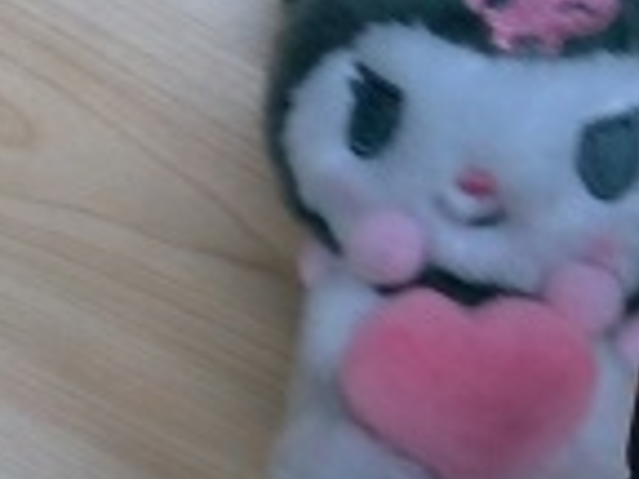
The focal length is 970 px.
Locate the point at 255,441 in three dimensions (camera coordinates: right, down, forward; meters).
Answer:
(-0.011, 0.035, 0.166)

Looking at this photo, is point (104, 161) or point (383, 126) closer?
point (383, 126)

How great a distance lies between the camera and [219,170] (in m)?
0.17

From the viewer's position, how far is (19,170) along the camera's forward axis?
167 millimetres

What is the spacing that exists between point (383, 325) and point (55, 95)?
0.08 m

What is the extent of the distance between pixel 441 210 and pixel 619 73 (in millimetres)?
28

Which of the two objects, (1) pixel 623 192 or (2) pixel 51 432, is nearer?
(1) pixel 623 192

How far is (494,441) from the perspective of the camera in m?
0.12

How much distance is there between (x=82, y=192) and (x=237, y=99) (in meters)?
0.03

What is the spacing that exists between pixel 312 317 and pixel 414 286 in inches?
0.57

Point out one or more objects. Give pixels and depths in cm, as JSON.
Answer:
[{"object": "small plush toy", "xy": [499, 179], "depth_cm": 12.6}]

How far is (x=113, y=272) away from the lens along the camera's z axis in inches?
6.55

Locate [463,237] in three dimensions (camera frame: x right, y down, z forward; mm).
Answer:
(18, 0, 128)

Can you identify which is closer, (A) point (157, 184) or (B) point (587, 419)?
(B) point (587, 419)

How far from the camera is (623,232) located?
126 millimetres

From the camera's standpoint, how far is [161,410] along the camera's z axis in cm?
16.5

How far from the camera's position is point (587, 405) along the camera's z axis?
123 mm

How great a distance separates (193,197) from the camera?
17.0cm
